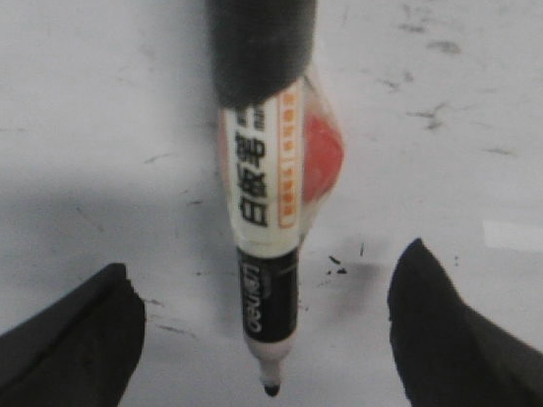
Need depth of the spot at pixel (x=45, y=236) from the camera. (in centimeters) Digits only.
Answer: 14.8
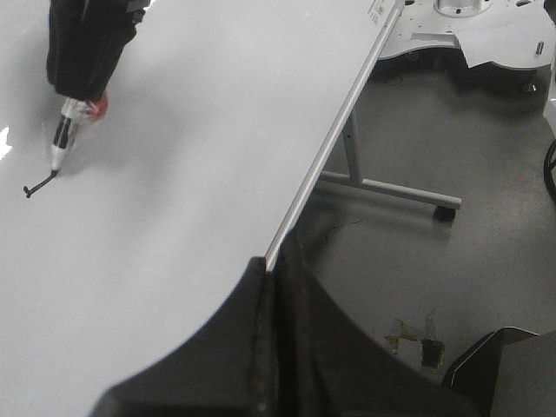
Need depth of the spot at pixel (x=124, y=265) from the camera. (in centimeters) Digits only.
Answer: 38.2
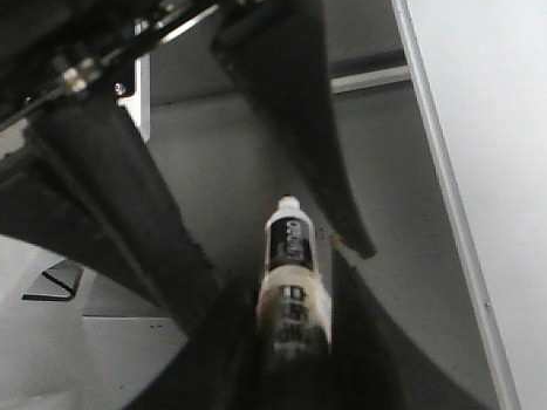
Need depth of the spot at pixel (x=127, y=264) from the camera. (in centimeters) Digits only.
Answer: 14.4
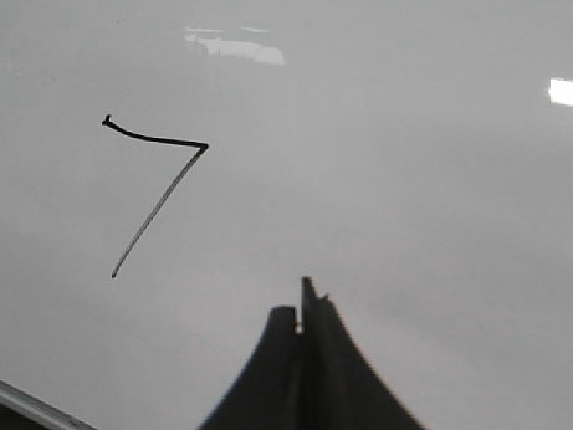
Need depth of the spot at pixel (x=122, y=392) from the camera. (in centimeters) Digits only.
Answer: 45.9
